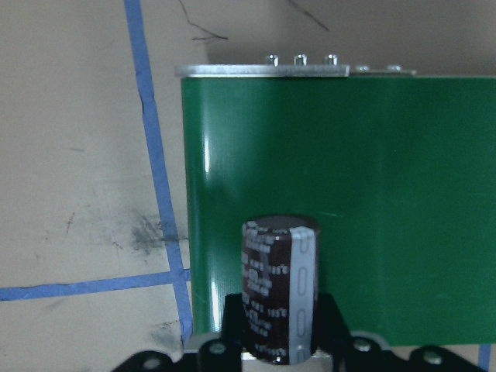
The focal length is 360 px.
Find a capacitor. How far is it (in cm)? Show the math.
Pixel: (280, 255)
Edges: (243, 288), (317, 290)
Apparent span = sqrt((317 - 243)^2 + (290 - 288)^2) = 74 px
Actual span ≈ 2.9 cm
Distance = focal length * actual span / apparent span = 360 * 2.9 / 74 = 14.1 cm
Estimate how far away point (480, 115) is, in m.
0.177
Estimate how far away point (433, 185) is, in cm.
18.4
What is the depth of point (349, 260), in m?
0.192
